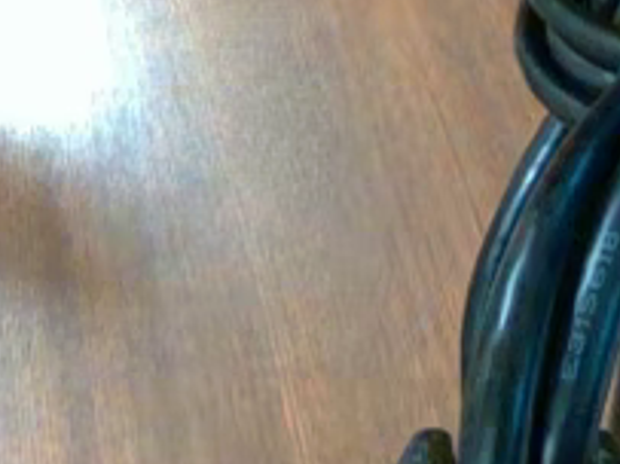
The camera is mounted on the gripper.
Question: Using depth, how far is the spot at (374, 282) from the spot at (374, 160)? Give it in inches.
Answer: Roughly 2.5 in in a straight line.

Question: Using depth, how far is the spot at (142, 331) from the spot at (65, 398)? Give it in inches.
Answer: Roughly 1.6 in in a straight line.

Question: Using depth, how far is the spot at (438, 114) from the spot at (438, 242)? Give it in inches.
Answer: Roughly 2.8 in in a straight line.

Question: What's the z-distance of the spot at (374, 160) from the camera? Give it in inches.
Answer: Close to 19.2 in.

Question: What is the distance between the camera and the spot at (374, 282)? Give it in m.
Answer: Looks like 0.458 m.

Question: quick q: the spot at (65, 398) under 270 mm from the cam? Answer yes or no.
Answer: No.

